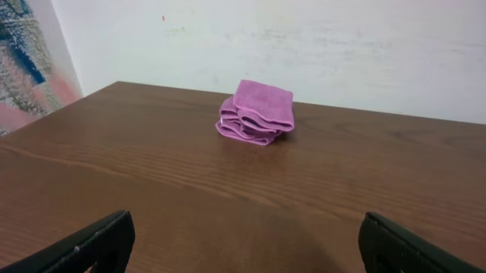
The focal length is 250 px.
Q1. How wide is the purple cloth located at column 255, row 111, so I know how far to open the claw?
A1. 13 centimeters.

